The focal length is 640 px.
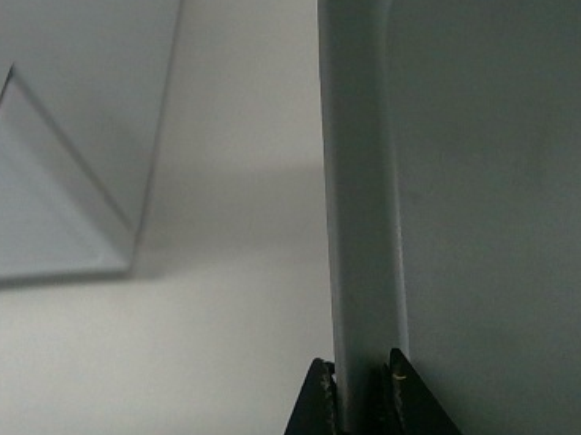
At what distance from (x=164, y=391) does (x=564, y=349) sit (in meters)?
0.15

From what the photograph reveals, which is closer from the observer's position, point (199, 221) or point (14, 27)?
point (14, 27)

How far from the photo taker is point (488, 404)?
0.10 meters

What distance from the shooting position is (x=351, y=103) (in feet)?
0.39

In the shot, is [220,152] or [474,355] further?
[220,152]

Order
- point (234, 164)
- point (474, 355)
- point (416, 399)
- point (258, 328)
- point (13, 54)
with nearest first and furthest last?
point (416, 399), point (474, 355), point (13, 54), point (258, 328), point (234, 164)

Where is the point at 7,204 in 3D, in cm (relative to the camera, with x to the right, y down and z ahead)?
(-8.8, -0.4, 19.8)

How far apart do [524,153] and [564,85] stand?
1.5 centimetres

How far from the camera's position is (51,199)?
19.9 centimetres

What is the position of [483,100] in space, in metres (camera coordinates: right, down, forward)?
(0.036, -0.022, 0.121)

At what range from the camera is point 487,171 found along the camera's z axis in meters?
0.12

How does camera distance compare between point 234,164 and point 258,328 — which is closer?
point 258,328

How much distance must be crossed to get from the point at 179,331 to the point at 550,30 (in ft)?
0.53

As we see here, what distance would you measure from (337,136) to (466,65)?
33mm

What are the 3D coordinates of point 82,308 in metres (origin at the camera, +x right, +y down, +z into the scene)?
(-0.079, 0.035, 0.241)

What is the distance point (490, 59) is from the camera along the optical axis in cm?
12.3

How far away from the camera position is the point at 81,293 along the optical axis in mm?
244

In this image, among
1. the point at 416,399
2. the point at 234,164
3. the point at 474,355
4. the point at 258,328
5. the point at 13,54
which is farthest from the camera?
the point at 234,164

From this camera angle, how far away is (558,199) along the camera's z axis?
111 mm

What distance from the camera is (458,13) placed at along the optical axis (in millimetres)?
128

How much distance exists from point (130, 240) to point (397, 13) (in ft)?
0.45

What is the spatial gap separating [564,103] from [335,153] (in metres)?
0.04

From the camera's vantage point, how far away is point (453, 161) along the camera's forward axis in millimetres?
118
